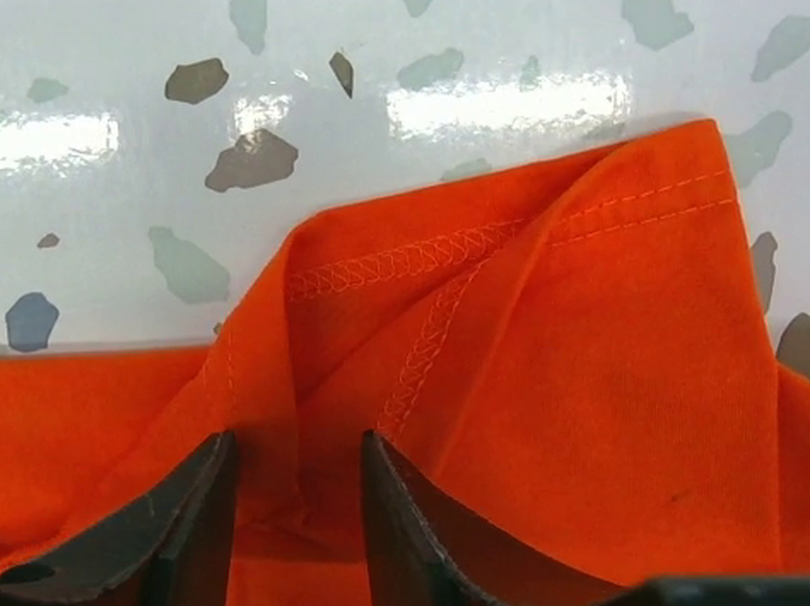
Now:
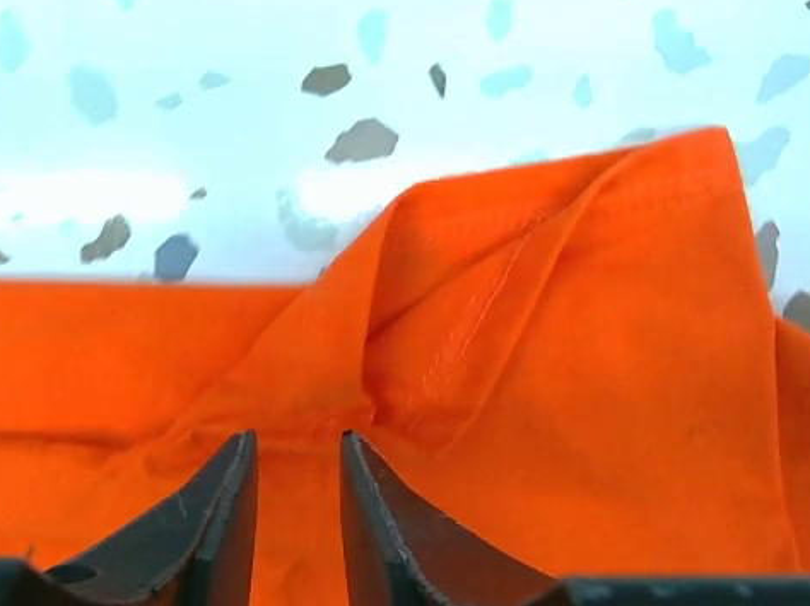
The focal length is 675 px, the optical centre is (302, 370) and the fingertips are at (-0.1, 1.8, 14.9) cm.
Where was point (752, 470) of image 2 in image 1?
[747, 538]
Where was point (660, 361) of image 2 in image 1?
[639, 416]
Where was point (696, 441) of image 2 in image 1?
[681, 508]
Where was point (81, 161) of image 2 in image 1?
out of view
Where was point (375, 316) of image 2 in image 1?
[296, 378]
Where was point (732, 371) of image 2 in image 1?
[723, 424]
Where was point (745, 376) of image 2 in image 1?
[740, 430]
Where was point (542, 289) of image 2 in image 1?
[493, 338]
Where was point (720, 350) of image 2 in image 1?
[710, 401]
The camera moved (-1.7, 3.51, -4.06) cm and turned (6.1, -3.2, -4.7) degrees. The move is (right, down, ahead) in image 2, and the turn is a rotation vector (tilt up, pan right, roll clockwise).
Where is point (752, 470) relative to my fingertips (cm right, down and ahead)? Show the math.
Same point in image 1: (747, 538)
Lens distortion: small
Corrected for the turn = (747, 538) rotated by (-6.1, 3.2, 4.7) degrees = (801, 666)
Shift in y = 666 − 470 = 196 px
Pixels from centre = 666 − 370 = 296 px
Depth = (focal length × move down − pixels from centre × move ahead) / shift = (675 × 3.51 − 296 × (-4.06)) / 196 = (2369.25 − (-1201.76)) / 196 = 3571.01 / 196 = 18.2 cm
Right of the camera ≈ 12.3 cm
Down from the camera ≈ 2.7 cm
Offset = (right, down, depth) − fingertips = (12.3, 2.7, 18.2) − (-0.1, 1.8, 14.9) = (12.4, 0.9, 3.3) cm
If I closed now, would that point be between the fingertips? no
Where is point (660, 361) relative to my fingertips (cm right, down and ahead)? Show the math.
Same point in image 1: (639, 416)
Lens distortion: small
Corrected for the turn = (639, 416) rotated by (-6.1, 3.2, 4.7) degrees = (685, 522)
Shift in y = 522 − 361 = 161 px
Pixels from centre = 522 − 370 = 152 px
Depth = (focal length × move down − pixels from centre × move ahead) / shift = (675 × 3.51 − 152 × (-4.06)) / 161 = (2369.25 − (-617.12)) / 161 = 2986.37 / 161 = 18.5 cm
Right of the camera = (x − centre x) × depth / focal length = (660 − 302) × 18.5 / 675 = 9.8 cm
Down from the camera = (y − centre y) × depth / focal length = (361 − 370) × 18.5 / 675 = -0.2 cm
Offset = (right, down, depth) − fingertips = (9.8, -0.2, 18.5) − (-0.1, 1.8, 14.9) = (9.9, -2.0, 3.6) cm
If I closed now, would that point be between the fingertips? no
